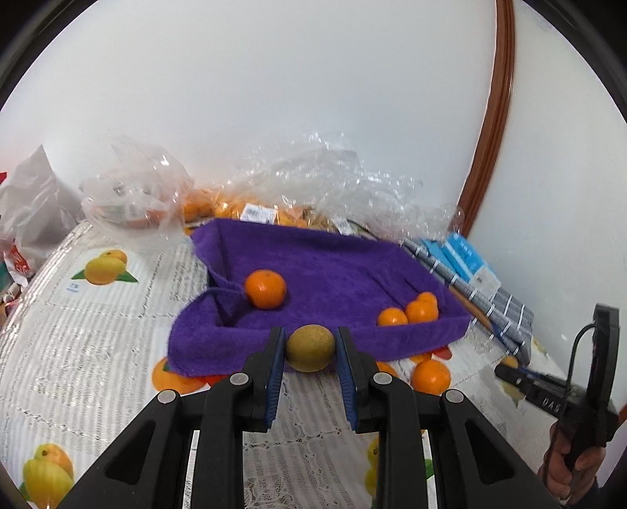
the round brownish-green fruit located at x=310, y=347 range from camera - 4.3in
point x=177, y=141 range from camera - 14.2in
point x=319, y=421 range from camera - 6.1in
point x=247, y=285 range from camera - 8.9in
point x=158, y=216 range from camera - 10.4in
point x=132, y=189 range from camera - 9.1in
